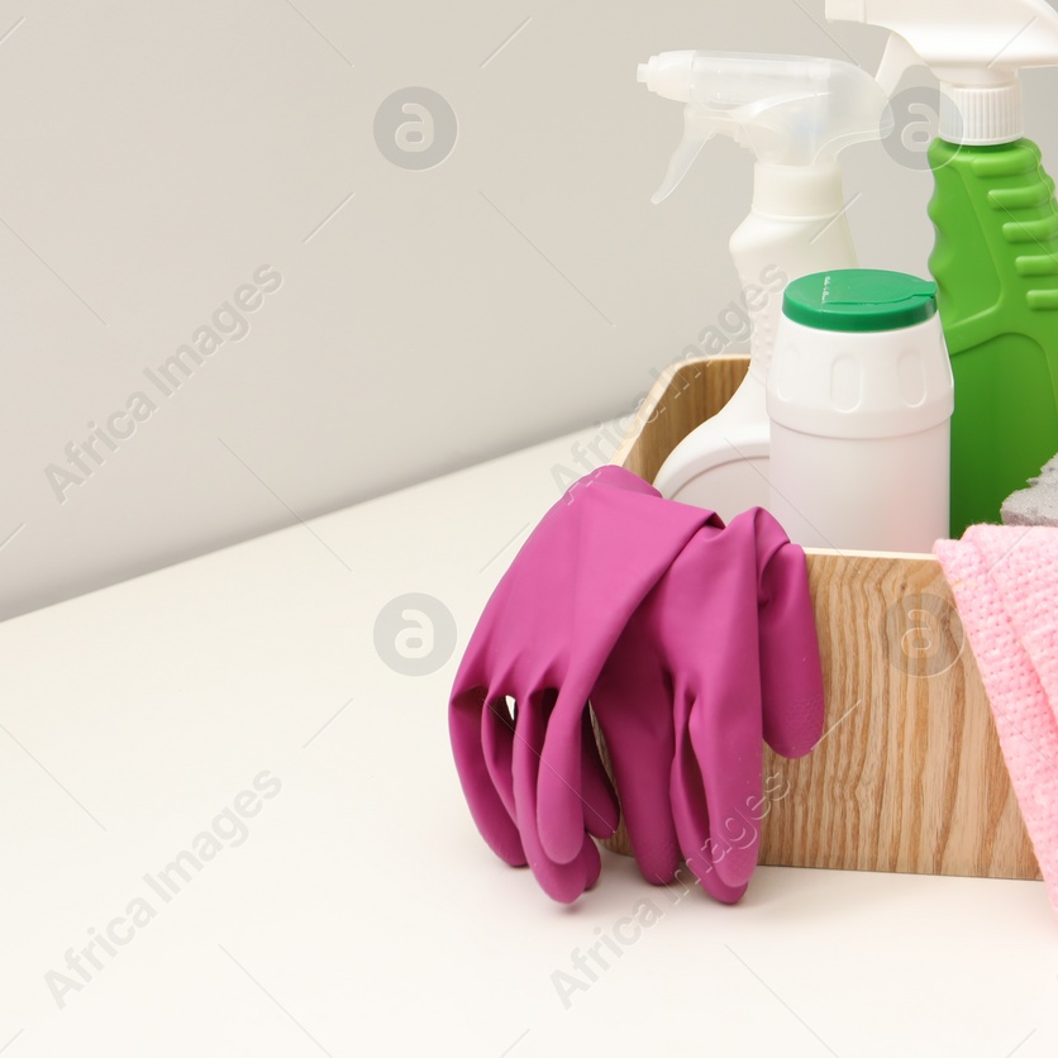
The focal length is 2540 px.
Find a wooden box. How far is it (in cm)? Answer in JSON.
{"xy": [925, 684], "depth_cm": 94.9}
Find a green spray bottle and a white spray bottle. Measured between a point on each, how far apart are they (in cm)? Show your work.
Green spray bottle: pixel (994, 227), depth ≈ 103.6 cm
White spray bottle: pixel (770, 233), depth ≈ 103.9 cm
Difference across the image ≈ 9.1 cm
Depth difference = 103.9 - 103.6 = 0.3 cm
Total distance = sqrt(difference across the image^2 + depth difference^2) = sqrt(9.1^2 + 0.3^2) = 9.1 cm
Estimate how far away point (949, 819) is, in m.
0.97
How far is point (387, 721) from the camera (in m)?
1.10
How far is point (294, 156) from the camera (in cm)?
124.9
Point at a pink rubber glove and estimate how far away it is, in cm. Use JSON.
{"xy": [557, 673], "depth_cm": 93.9}
